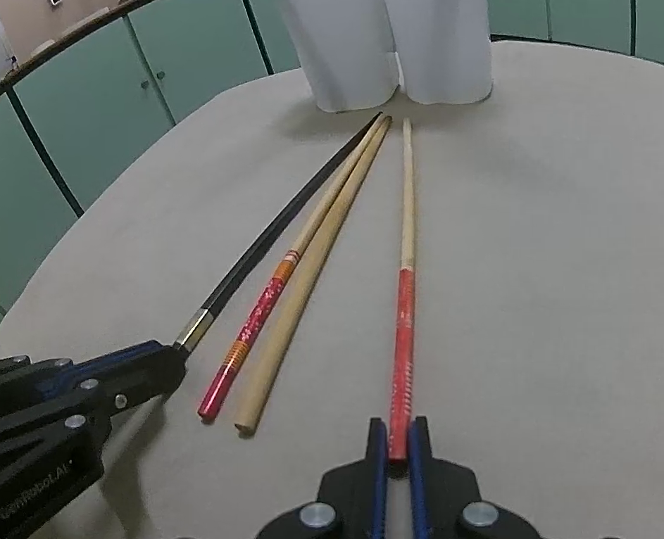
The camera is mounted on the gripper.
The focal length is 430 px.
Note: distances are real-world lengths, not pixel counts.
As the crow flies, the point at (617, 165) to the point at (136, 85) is 147 cm.
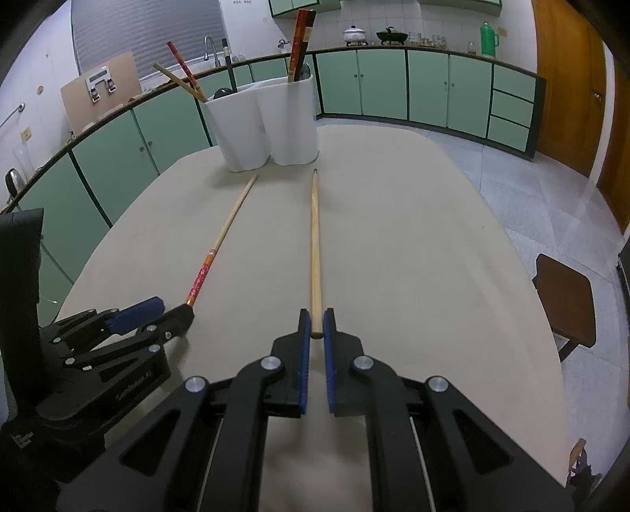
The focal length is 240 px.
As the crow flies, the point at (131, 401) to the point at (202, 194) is 30 cm.
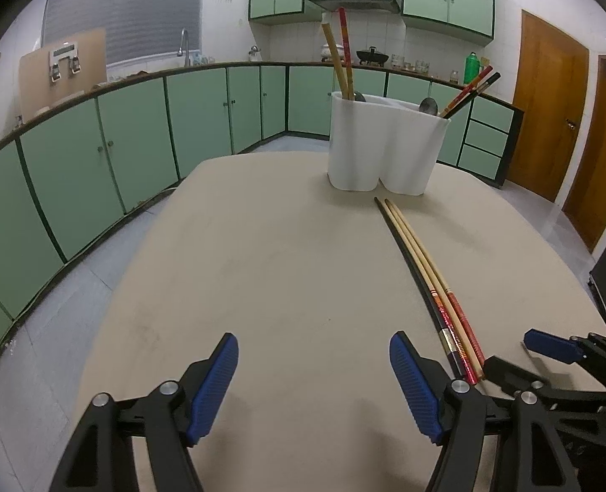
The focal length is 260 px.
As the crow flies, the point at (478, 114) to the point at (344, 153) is 204 cm.
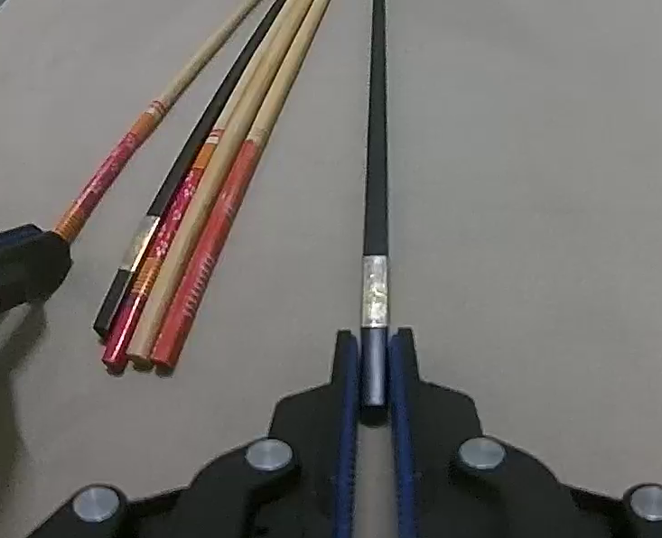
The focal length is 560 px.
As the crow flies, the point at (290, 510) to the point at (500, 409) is 6 cm.
